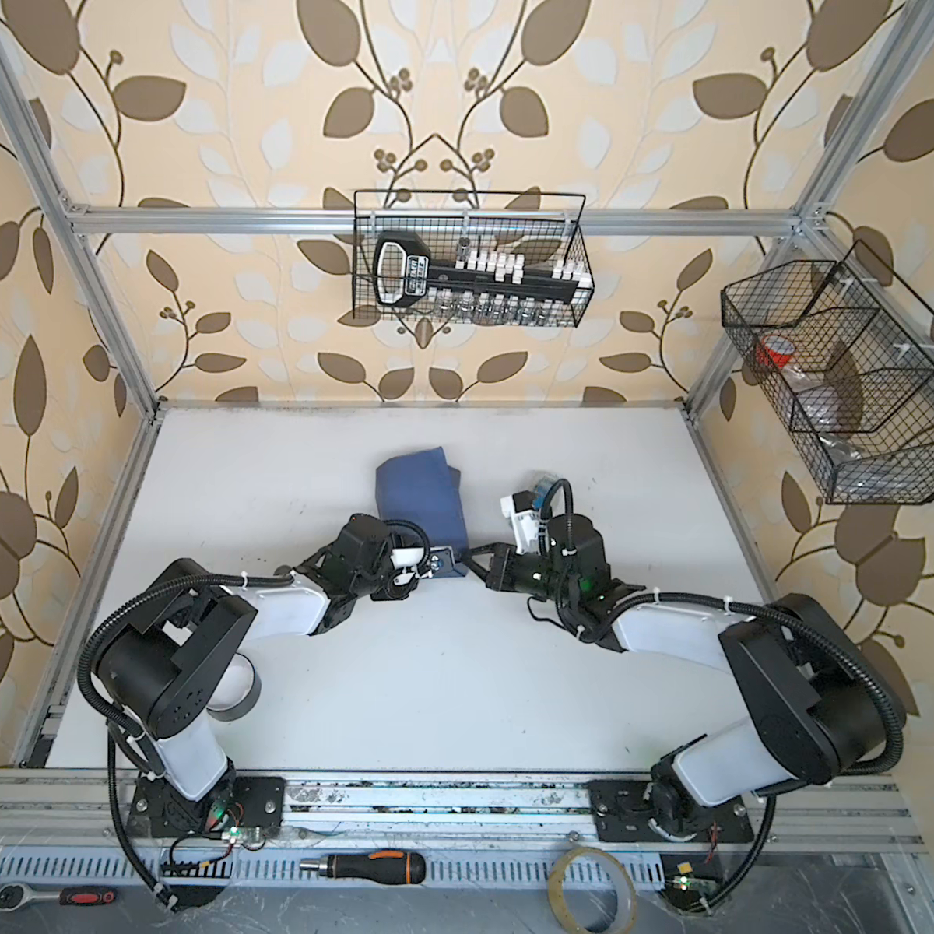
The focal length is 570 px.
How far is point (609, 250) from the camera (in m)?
0.98
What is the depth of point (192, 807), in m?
0.63
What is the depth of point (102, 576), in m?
1.00
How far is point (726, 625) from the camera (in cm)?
51.4
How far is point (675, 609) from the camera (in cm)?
58.6
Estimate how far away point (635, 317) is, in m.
1.09
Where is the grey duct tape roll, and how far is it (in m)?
(240, 693), 0.810 m
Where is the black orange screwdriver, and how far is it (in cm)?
(391, 868), 69.0 cm
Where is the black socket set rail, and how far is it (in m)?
(405, 268), 0.850 m
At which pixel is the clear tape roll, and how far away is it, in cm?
(559, 869), 71.2 cm
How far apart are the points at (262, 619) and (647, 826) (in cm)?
58.5
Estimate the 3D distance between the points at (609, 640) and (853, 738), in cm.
25.2
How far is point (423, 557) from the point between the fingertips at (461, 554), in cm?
11.6
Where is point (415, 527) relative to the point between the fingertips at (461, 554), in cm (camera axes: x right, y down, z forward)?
-7.5, -5.1, -7.9
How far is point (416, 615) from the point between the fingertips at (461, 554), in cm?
13.1
